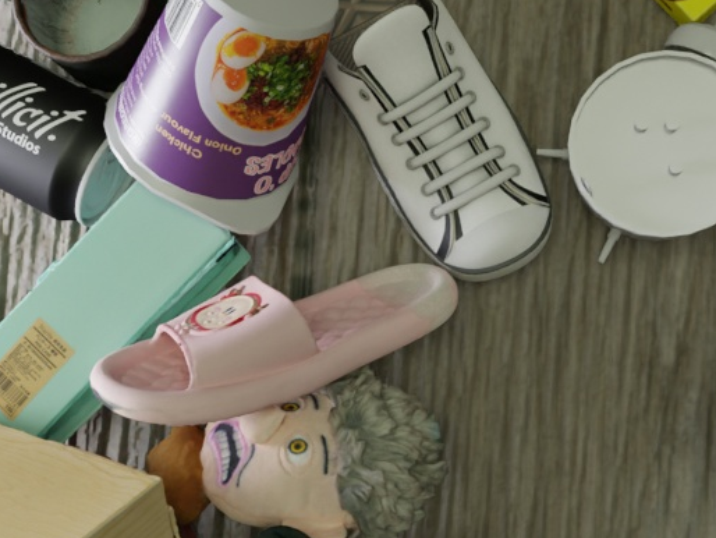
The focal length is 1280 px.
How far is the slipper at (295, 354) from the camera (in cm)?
72.5
